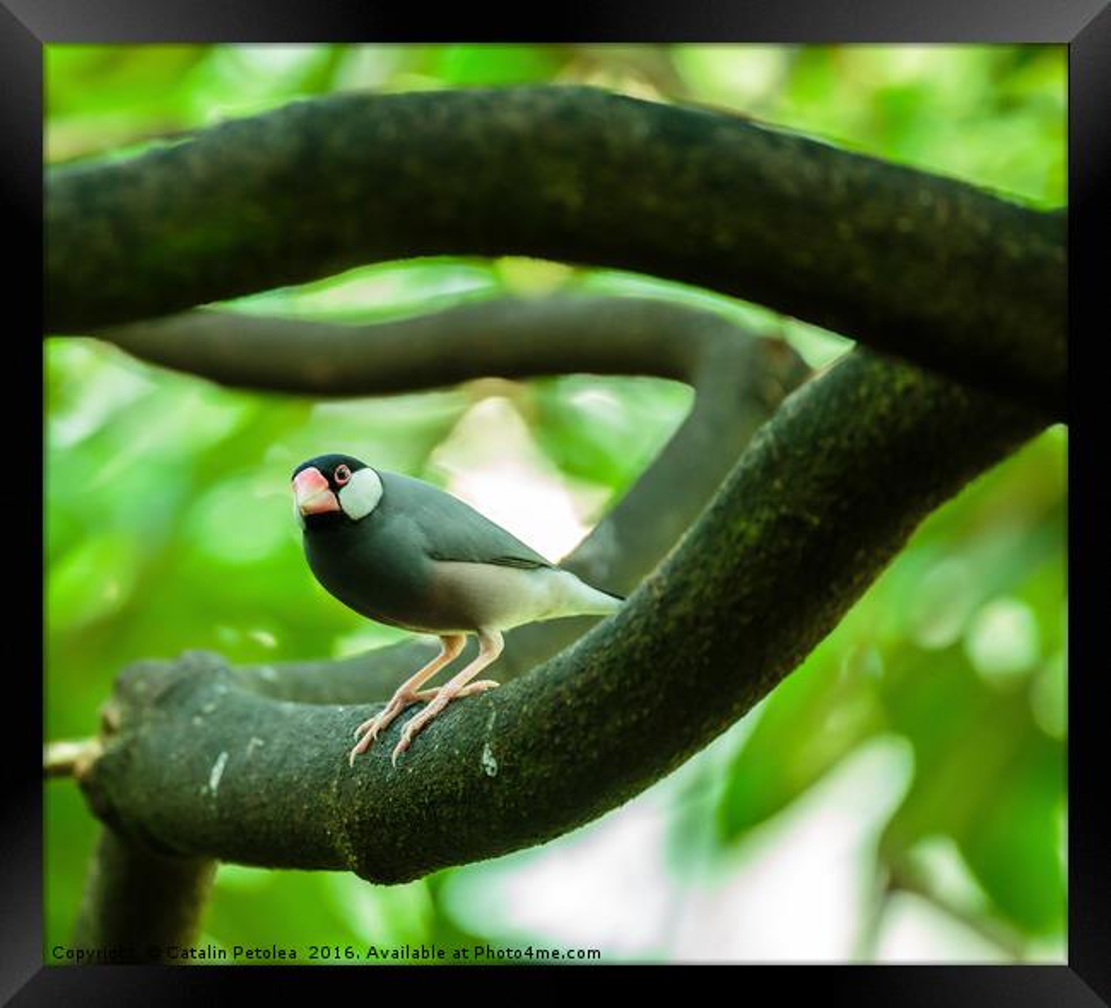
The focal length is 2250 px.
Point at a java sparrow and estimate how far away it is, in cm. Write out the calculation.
Location: (426, 574)
Edges: (293, 479), (611, 612)
Size in the image = √((611 − 293)² + (612 − 479)²) = 345 px
Actual size ≈ 12.5 cm
Distance = focal length × actual size ÷ size in the image = 2250 × 12.5 ÷ 345 = 81.5 cm
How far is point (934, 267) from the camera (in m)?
0.565
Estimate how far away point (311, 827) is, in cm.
77.1
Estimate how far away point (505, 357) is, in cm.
101.6
